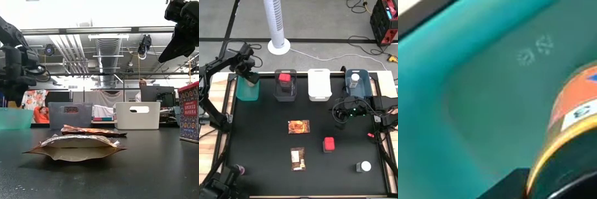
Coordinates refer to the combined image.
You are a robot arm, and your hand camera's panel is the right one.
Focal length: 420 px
For this image, is the camera closer to the surface at (x=510, y=189) or not, when compared with the surface at (x=512, y=86)? -> Yep.
Estimate the distance from the camera to the surface at (x=536, y=0). No need to be exact. -> Roughly 167 millimetres.
Which is the far one, the surface at (x=516, y=112) or the surface at (x=594, y=176)? -> The surface at (x=516, y=112).
What distance is the surface at (x=521, y=126) from the camera at? No need to be exact. -> Roughly 188 millimetres.
